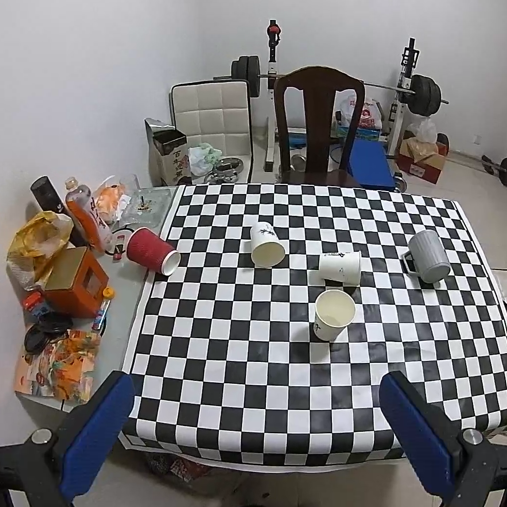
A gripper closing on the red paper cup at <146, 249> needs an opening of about 7 cm.
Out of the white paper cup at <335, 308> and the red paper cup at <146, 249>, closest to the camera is the white paper cup.
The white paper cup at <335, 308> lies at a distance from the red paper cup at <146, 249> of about 41 cm.
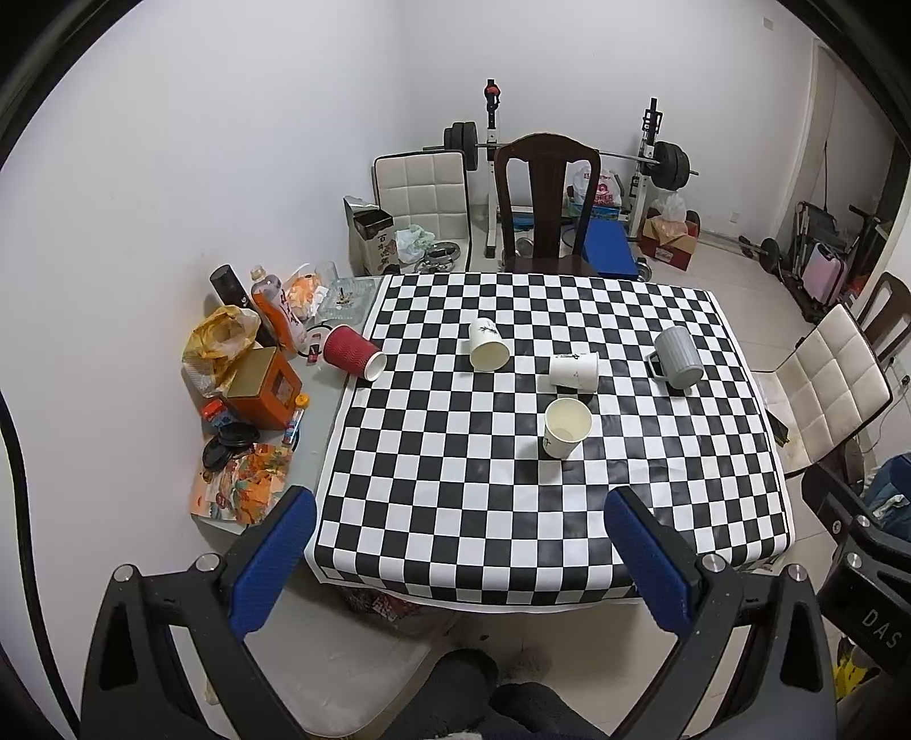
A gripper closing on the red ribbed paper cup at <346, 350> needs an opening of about 7 cm.
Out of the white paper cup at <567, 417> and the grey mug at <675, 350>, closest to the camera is the white paper cup.
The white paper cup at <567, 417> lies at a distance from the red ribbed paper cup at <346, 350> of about 41 cm.
